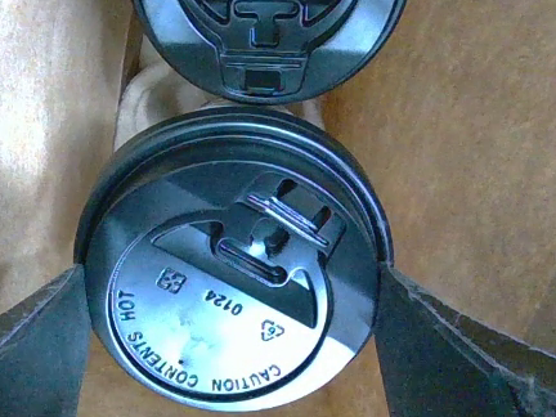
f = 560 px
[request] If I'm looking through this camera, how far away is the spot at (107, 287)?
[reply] around 13.8 cm
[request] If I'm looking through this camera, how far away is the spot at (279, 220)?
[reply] around 13.4 cm
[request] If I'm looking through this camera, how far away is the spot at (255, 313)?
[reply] around 14.3 cm
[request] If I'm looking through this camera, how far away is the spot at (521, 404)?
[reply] around 6.8 cm
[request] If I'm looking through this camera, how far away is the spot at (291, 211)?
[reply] around 13.4 cm
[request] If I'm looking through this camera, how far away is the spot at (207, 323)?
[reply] around 14.3 cm
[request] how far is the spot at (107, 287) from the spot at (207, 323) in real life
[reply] around 2.7 cm
